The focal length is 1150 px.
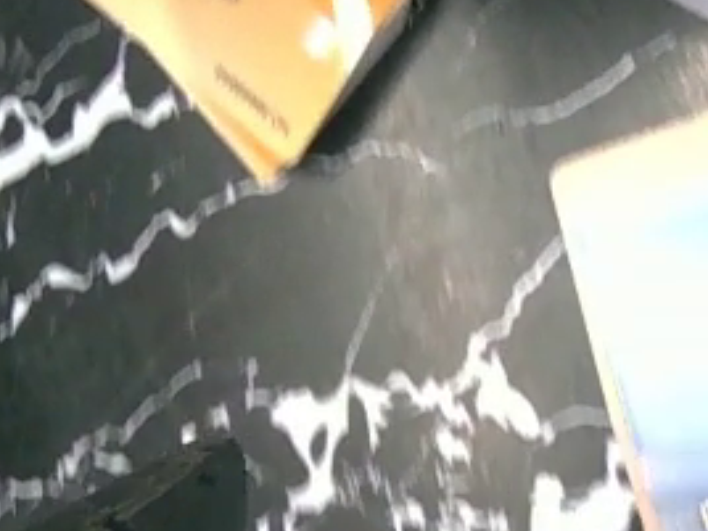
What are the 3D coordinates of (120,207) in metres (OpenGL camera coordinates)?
(-0.057, 0.014, -0.311)

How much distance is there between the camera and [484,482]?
256mm

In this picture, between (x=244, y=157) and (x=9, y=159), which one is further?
(x=9, y=159)

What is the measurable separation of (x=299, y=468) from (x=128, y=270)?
7.0 cm

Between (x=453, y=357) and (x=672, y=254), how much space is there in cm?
6.1

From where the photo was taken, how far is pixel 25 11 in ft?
1.074

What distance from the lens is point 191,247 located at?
11.78 inches

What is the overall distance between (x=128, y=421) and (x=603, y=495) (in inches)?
5.11

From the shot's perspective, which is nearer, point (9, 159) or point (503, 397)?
point (503, 397)

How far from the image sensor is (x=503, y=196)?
25.4 cm

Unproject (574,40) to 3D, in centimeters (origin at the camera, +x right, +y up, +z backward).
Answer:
(4.8, 4.9, -24.6)

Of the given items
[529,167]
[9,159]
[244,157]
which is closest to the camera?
[529,167]

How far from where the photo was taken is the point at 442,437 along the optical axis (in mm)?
262

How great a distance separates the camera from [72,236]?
319 mm

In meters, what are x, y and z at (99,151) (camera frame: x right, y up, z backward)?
(-0.063, 0.029, -0.315)

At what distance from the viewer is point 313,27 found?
0.267 m

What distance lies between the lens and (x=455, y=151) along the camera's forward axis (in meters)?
0.261

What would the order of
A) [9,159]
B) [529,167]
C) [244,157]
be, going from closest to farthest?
[529,167]
[244,157]
[9,159]

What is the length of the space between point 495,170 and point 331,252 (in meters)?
0.046

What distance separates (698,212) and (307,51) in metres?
0.099

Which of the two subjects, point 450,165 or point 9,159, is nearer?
point 450,165

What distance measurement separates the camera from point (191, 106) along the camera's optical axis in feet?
0.981

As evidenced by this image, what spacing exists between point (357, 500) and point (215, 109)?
9.8 centimetres
